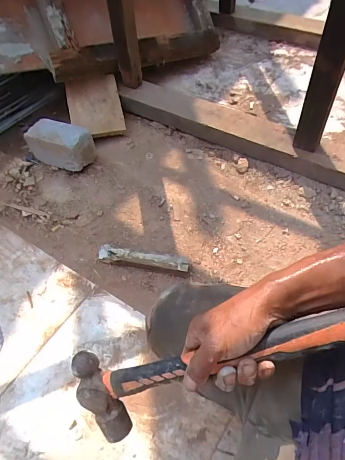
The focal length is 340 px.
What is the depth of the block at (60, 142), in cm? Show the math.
Opposite edges: (23, 135), (96, 155)
Actual span ~ 23.0 cm
Span in the image = sqrt((96 - 23)**2 + (155 - 135)**2) = 76 px
Depth = focal length * actual span / span in the image = 340 * 23.0 / 76 = 102.9 cm
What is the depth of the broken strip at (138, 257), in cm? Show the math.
Opposite edges: (98, 252), (189, 267)
Actual span ~ 22.2 cm
Span in the image = sqrt((189 - 98)**2 + (267 - 252)**2) = 92 px
Depth = focal length * actual span / span in the image = 340 * 22.2 / 92 = 82.0 cm
